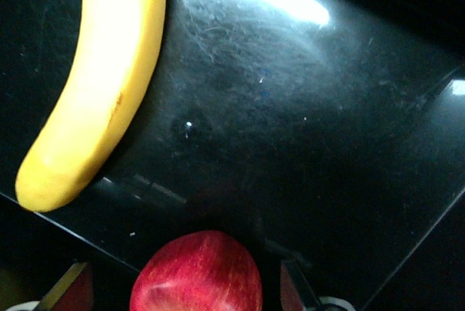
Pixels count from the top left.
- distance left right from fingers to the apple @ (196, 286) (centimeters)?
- right 0.5 cm
